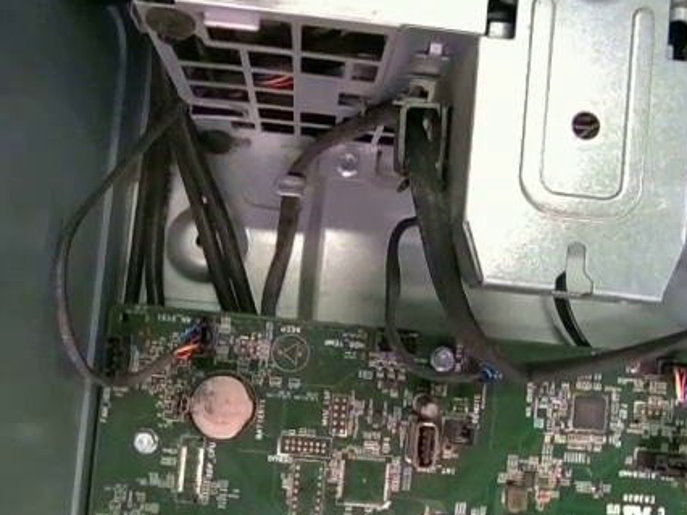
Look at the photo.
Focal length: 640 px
Query: Judging from the image, how far is point (236, 102) from point (137, 304)?
a: 30.3 centimetres
b: 7.7 centimetres
c: 15.3 centimetres
Result: b
Query: Tell me the distance from the viewpoint to point (239, 225).
a: 23.2 centimetres
b: 35.0 centimetres
Result: a
Query: Along the viewing direction, how far away is point (236, 102)?
a: 19.9 centimetres
b: 32.0 centimetres
Result: a
Query: Distance of point (18, 459) from the lens?
a: 9.5 centimetres
b: 24.8 centimetres
c: 15.3 centimetres
d: 5.9 centimetres
Result: c
Query: What is the Euclidean distance between point (597, 512) and point (549, 244)?
a: 12.5 centimetres
b: 5.8 centimetres
Result: a
Query: What is the depth value of point (549, 244)?
a: 38.7 centimetres
b: 65.5 centimetres
c: 22.9 centimetres
d: 13.5 centimetres
Result: d
